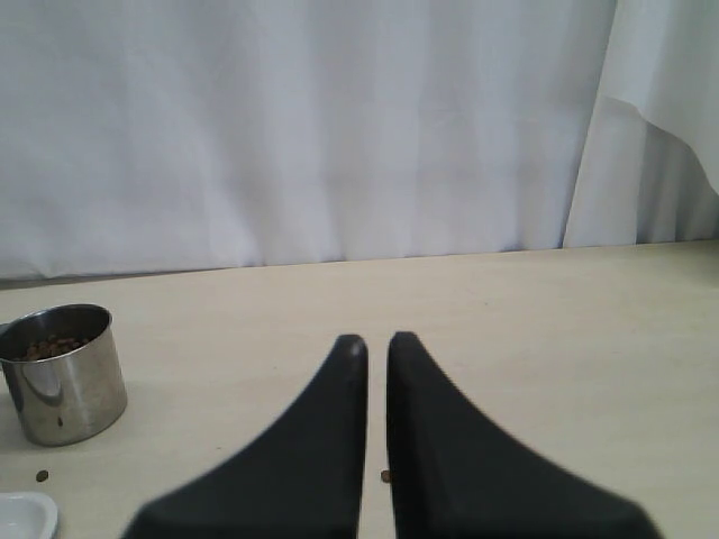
(1) What's the camera depth reading for the spot at [667, 302]? Use centimeters. Roughly is fine. Leave out the unit.
Solution: 59
(2) If I'm looking through this camera, how far away is the white pleated curtain at pixel [337, 124]? Use centimeters. Roughly is fine. Leave out the unit.
Solution: 63
(3) Estimate the distance between the camera and the spot at [253, 32]. Use centimeters. Roughly is fine. Leave out the unit.
Solution: 59
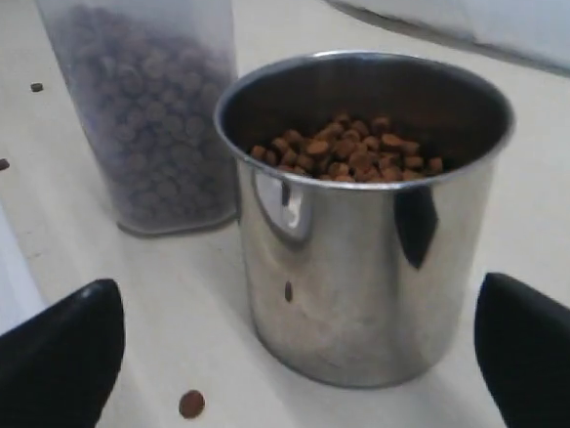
(4) What's the camera depth reading for the tall translucent plastic container at pixel [140, 112]? Use centimeters. Roughly is fine. Leave out the unit.
Solution: 18
(5) If I'm looking through this camera, how far away is the short shiny stainless-steel mug at pixel [363, 269]? Use centimeters. Roughly is fine. Leave out the unit.
Solution: 12
(6) Estimate the distance between the camera and the spot at [426, 288]. Use centimeters. Roughly is fine. Leave out the unit.
Solution: 13
